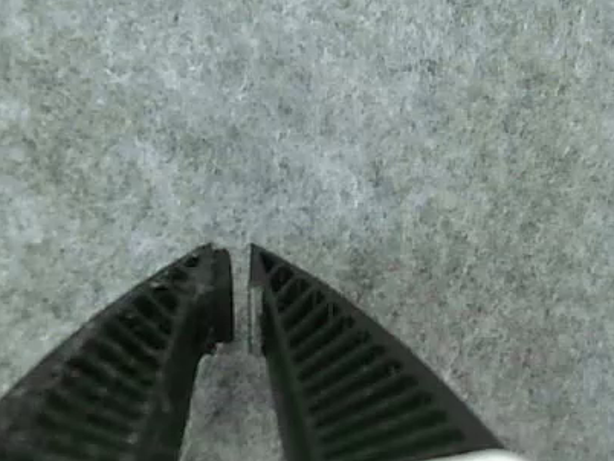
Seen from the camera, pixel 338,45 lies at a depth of 0.152 m.
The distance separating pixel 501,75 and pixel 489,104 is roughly 0.008 m.
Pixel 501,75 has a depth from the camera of 0.163 m.
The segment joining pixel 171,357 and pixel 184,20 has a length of 0.076 m.
